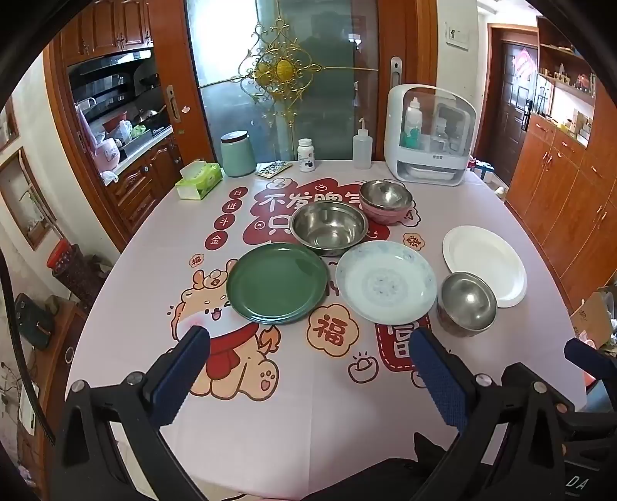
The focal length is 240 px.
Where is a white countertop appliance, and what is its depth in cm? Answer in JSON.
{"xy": [434, 155], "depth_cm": 54.6}
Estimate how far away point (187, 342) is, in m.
0.090
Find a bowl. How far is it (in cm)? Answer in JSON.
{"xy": [466, 300], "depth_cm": 32.8}
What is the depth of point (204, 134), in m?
0.721
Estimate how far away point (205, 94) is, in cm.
61.7
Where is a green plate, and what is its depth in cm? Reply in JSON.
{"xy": [277, 282], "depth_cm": 41.8}
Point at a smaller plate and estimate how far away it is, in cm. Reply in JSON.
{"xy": [384, 280], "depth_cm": 40.6}
